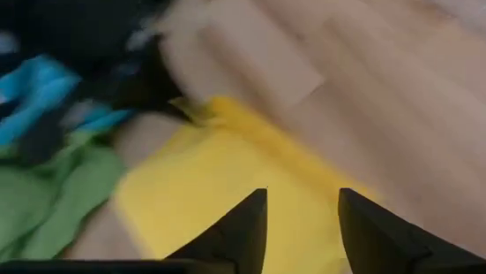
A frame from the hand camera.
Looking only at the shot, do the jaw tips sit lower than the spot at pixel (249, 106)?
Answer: yes
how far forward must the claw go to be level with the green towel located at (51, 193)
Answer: 7.7 in
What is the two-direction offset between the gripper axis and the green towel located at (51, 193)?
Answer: left: 11.0 in, then down: 4.3 in
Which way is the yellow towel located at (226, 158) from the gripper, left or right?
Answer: left
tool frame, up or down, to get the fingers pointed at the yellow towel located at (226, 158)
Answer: down
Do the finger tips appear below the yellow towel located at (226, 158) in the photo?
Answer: yes
